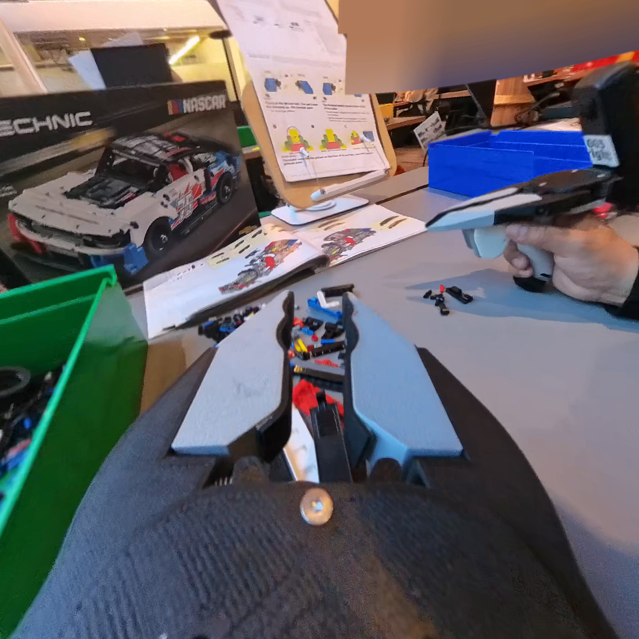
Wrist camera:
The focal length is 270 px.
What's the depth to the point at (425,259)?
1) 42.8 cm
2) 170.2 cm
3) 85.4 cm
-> 1)
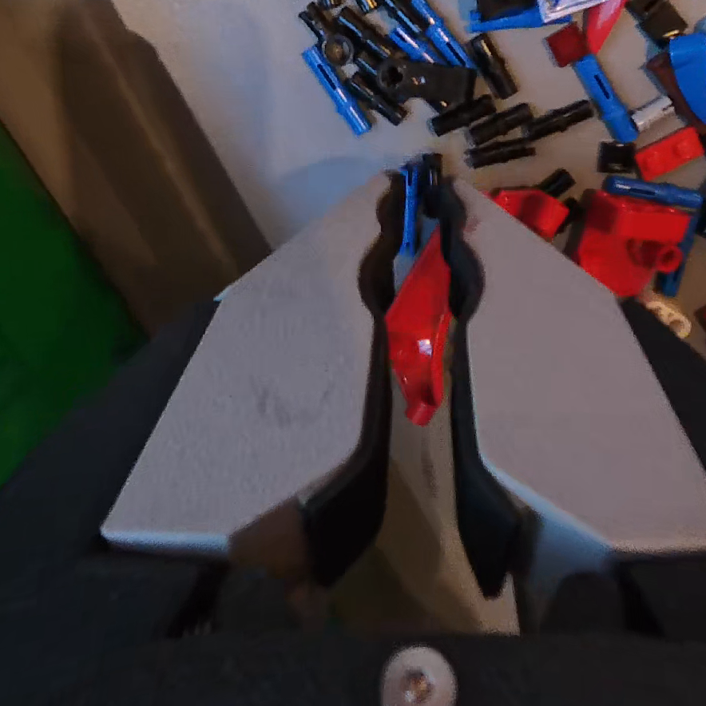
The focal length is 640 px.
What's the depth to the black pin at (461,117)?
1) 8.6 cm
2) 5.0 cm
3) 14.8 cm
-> 3)
